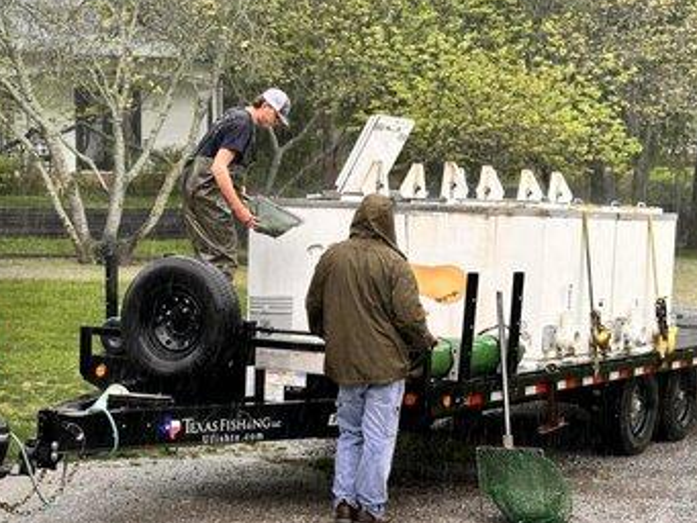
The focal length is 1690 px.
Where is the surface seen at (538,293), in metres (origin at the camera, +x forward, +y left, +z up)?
(10.49, -1.18, -0.20)

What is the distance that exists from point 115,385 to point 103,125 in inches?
1149

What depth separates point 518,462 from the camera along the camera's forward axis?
31.8ft

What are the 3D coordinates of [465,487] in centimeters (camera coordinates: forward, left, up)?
(1103, -76, -148)

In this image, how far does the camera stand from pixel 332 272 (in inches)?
371

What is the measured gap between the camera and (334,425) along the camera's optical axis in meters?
9.97

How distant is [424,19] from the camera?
104 feet

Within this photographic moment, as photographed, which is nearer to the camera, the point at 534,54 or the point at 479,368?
the point at 479,368

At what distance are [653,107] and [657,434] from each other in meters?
25.3

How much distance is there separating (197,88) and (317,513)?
76.1 feet

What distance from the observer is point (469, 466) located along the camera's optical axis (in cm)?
1185

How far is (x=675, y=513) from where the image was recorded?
33.6 ft

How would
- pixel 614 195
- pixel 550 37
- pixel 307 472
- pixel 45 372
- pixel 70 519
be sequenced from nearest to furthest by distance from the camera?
pixel 70 519 < pixel 307 472 < pixel 45 372 < pixel 550 37 < pixel 614 195

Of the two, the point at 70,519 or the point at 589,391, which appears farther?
the point at 589,391

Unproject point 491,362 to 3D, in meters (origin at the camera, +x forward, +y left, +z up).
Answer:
(10.25, -0.87, -0.62)

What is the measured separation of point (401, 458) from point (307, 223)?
98.1 inches

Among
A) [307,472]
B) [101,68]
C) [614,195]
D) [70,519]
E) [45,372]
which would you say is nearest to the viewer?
[70,519]

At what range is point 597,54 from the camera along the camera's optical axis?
35.4m

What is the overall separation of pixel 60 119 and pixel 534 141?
10056 mm

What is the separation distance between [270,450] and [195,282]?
2879mm

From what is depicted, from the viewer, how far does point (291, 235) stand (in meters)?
10.4

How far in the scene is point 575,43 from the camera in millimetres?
34684

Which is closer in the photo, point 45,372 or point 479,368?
point 479,368
